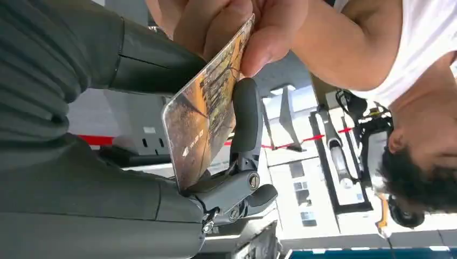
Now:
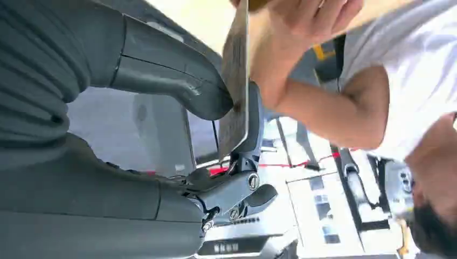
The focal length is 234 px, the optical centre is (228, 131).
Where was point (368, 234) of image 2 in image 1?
[345, 216]
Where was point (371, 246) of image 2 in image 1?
[347, 228]
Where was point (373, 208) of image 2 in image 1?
[354, 183]
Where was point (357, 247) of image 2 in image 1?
[333, 228]
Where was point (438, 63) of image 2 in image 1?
out of view
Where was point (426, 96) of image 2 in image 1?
[440, 12]
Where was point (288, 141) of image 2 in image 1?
[271, 122]
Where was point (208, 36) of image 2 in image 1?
out of view
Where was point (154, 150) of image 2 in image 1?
[120, 111]
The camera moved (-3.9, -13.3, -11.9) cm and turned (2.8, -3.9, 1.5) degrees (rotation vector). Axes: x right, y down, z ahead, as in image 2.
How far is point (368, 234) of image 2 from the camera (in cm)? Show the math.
Same point in image 1: (345, 216)
Lens distortion: small
Without the rotation = (345, 216) rotated by (-2.8, 3.9, -1.5) degrees = (371, 229)
Disparity in y = 229 − 234 = -5 px, too small to triangulate
Estimated depth ≈ 382.9 cm
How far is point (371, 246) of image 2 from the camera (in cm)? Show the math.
Same point in image 1: (347, 228)
Lens distortion: small
Without the rotation = (347, 228) rotated by (-2.8, 3.9, -1.5) degrees = (374, 242)
Disparity in y = 242 − 246 = -4 px, too small to triangulate
Estimated depth ≈ 376.5 cm
